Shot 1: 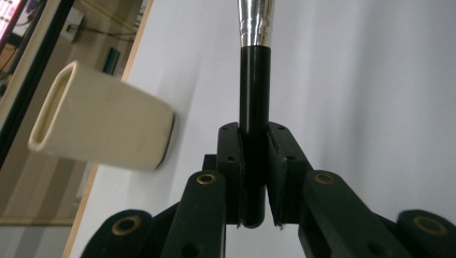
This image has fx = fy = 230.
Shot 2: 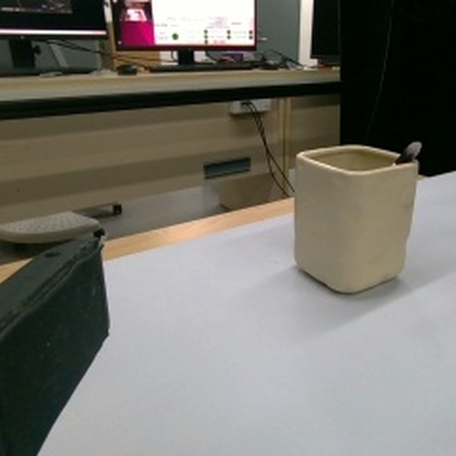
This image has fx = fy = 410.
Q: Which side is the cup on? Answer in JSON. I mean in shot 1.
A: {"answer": "left"}
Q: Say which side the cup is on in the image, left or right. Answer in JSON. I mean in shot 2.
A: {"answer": "right"}
